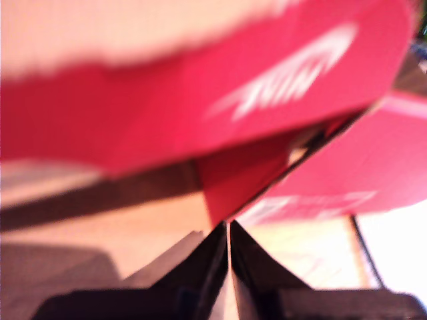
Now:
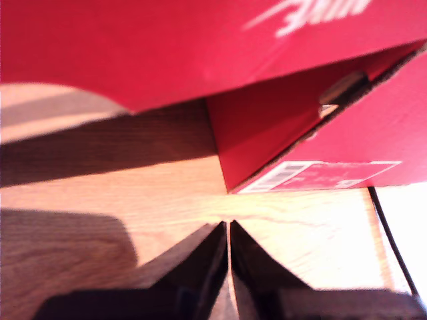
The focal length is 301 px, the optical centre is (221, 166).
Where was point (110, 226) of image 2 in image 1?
[97, 269]
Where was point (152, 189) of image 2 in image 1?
[138, 229]
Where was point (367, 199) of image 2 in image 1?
[348, 228]
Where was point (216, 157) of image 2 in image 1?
[201, 193]
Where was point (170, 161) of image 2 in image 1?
[156, 201]
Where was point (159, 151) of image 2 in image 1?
[145, 191]
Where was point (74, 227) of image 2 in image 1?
[62, 272]
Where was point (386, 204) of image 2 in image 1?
[367, 230]
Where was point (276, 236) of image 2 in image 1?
hidden
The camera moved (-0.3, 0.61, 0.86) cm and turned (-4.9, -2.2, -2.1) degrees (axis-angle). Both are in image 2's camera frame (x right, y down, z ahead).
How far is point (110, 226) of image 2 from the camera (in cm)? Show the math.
Same point in image 1: (97, 269)
Lens distortion: small
Corrected for the turn = (97, 269) rotated by (4.9, 2.2, 2.1) degrees = (110, 236)
Parallax in y = 236 − 226 = 10 px
Pixels from centre = 236 − 166 = 70 px
Depth = (focal length × move down − pixels from centre × move ahead) ÷ parallax = (301 × 0.61 − 70 × 0.86) ÷ 10 = (183.61 − 60.2) ÷ 10 = 123.41 ÷ 10 = 12.3 cm
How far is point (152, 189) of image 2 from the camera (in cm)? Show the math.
Same point in image 1: (138, 229)
Lens distortion: small
Corrected for the turn = (138, 229) rotated by (4.9, 2.2, 2.1) degrees = (150, 199)
Parallax in y = 199 − 189 = 10 px
Pixels from centre = 199 − 166 = 33 px
Depth = (focal length × move down − pixels from centre × move ahead) ÷ parallax = (301 × 0.61 − 33 × 0.86) ÷ 10 = (183.61 − 28.38) ÷ 10 = 155.23 ÷ 10 = 15.5 cm
